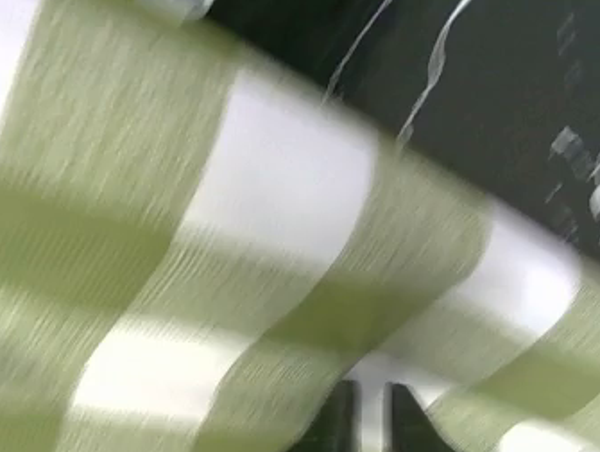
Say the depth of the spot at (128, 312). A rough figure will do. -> 12 cm.
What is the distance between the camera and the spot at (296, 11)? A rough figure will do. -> 12 cm.
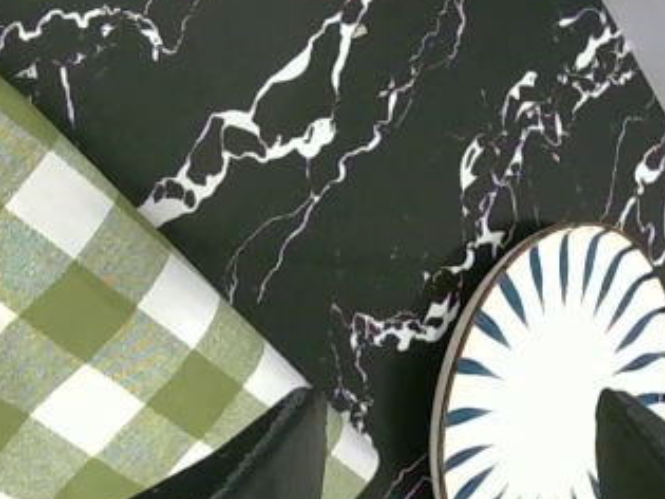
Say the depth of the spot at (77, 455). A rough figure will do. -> 28 cm.
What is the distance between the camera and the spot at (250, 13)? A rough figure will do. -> 32 cm.
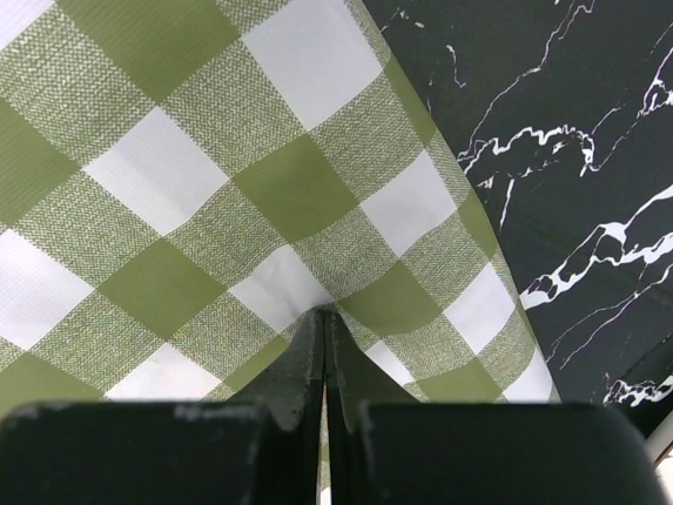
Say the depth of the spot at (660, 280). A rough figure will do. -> 22 cm.
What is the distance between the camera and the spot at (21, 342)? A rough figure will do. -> 12 cm.
